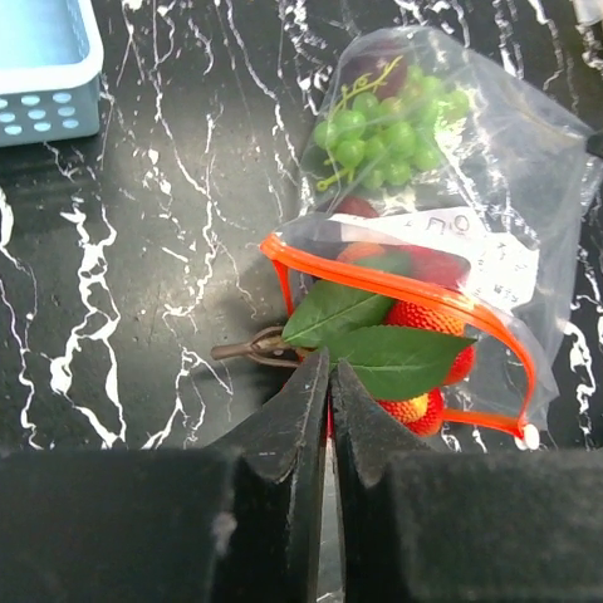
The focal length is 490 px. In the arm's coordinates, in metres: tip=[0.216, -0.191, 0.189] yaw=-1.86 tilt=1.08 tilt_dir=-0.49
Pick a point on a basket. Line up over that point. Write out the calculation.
Basket: pixel (20, 59)
Where the gripper would land: (235, 378)
Gap right in the image ≈ -0.140 m
Gap up in the image ≈ 0.189 m
Image right, in the arm's axes = (cos(yaw), sin(yaw)) = (cos(-1.86), sin(-1.86)) = (-0.285, -0.958)
Image up, in the arm's axes = (-sin(yaw), cos(yaw)) = (0.958, -0.285)
Move = gap right · image right + gap up · image up = -0.140 · (-0.285, -0.958) + 0.189 · (0.958, -0.285) = (0.221, 0.080) m
Goal = tip + move = (0.216, -0.191) + (0.221, 0.080) = (0.437, -0.111) m
Distance to move = √(0.221² + 0.080²) = 0.235 m
Lined up before moving (within 0.02 m)? 0.235 ≥ 0.02, so no
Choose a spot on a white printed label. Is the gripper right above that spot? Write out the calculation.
White printed label: pixel (500, 279)
Where the gripper would land: (235, 378)
Gap right in the image ≈ 0.120 m
Gap up in the image ≈ 0.051 m
Image right, in the arm's axes = (cos(yaw), sin(yaw)) = (cos(-1.86), sin(-1.86)) = (-0.285, -0.958)
Image up, in the arm's axes = (-sin(yaw), cos(yaw)) = (0.958, -0.285)
Move = gap right · image right + gap up · image up = 0.120 · (-0.285, -0.958) + 0.051 · (0.958, -0.285) = (0.015, -0.129) m
Goal = tip + move = (0.216, -0.191) + (0.015, -0.129) = (0.231, -0.320) m
Distance to move = √(0.015² + (-0.129)²) = 0.130 m
Lined up (within 0.02 m)? 0.130 ≥ 0.02, so no
